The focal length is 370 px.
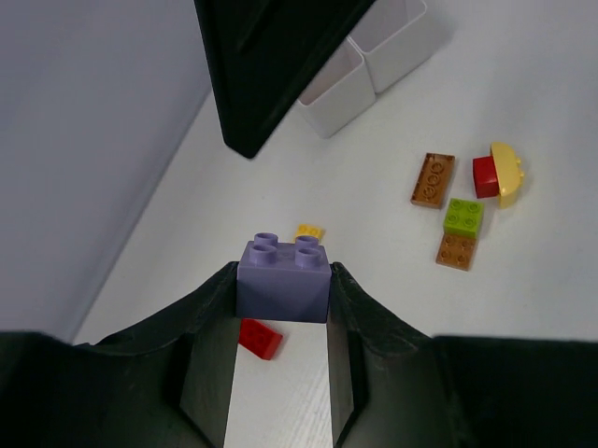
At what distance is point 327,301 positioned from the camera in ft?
0.403

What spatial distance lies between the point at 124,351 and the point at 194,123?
24.96 inches

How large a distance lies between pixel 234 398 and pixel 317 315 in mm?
341

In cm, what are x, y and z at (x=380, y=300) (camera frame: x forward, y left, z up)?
(38.9, -9.1, -7.5)

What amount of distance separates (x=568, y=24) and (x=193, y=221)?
53.7 centimetres

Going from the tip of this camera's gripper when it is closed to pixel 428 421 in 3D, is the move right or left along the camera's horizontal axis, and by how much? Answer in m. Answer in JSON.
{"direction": "right", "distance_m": 0.021}

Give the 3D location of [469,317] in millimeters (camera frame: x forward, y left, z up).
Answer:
(347, -167, -85)

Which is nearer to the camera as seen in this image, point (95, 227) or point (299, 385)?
point (299, 385)

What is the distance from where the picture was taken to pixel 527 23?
44.3 centimetres

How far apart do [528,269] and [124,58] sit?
59.4 cm

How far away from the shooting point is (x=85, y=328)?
0.559m

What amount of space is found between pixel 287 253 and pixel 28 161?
1.625ft

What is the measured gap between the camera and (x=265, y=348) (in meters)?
0.399

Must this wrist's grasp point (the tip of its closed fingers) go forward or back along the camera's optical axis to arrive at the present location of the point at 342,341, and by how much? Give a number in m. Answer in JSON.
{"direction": "back", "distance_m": 0.060}

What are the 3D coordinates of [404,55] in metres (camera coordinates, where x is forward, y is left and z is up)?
(0.459, -0.138, 0.221)

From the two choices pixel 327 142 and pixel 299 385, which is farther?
pixel 327 142

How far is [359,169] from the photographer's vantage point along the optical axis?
18.24 inches

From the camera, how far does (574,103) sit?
1.257 feet

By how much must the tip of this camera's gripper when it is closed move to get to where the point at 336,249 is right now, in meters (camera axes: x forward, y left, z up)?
(0.284, -0.055, -0.007)

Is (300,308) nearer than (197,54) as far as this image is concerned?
Yes

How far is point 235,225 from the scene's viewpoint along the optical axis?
51.2cm

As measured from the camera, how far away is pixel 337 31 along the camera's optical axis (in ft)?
0.355

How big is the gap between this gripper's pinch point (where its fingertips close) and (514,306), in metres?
0.285

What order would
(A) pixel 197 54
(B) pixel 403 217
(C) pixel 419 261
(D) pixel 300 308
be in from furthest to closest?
(A) pixel 197 54
(B) pixel 403 217
(C) pixel 419 261
(D) pixel 300 308

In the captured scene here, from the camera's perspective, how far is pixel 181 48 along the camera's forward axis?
0.614 m

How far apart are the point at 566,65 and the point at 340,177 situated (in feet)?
0.916

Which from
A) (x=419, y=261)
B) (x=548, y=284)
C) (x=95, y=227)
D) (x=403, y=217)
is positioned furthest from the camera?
(x=95, y=227)
